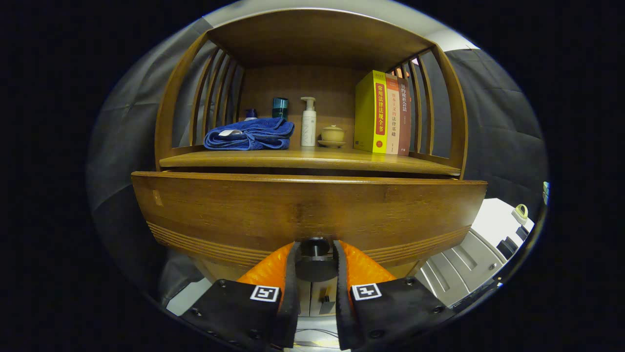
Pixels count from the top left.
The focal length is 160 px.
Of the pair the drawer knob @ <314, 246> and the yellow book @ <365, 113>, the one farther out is the yellow book.
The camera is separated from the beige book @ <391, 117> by 38 cm.
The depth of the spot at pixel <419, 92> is 32 cm.
